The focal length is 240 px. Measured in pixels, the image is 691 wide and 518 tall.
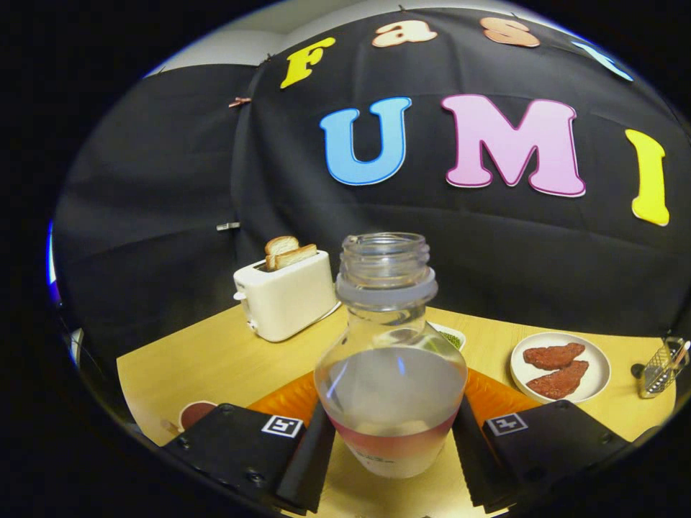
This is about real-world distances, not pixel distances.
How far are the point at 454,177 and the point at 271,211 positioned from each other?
757mm

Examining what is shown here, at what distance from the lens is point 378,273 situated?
0.252 ft

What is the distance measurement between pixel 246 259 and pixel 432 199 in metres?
0.985

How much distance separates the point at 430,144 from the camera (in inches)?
20.04

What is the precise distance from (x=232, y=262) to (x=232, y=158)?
62.3 centimetres

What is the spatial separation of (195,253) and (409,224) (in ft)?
3.349

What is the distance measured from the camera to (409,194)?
586 millimetres

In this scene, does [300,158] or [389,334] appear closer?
[389,334]

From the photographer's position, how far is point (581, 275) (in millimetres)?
346

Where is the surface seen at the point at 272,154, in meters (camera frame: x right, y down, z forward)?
(-0.341, -0.513, 0.901)

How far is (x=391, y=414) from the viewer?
0.069 m

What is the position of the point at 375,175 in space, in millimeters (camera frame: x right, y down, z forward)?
(75, -275, 632)

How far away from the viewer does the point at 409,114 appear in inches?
20.19

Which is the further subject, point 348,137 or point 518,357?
point 348,137

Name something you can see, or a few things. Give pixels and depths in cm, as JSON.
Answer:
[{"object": "orange coaster", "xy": [290, 400], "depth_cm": 9.5}]

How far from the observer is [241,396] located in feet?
0.980

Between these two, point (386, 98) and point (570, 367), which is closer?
point (570, 367)

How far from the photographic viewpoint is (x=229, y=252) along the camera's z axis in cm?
114.9
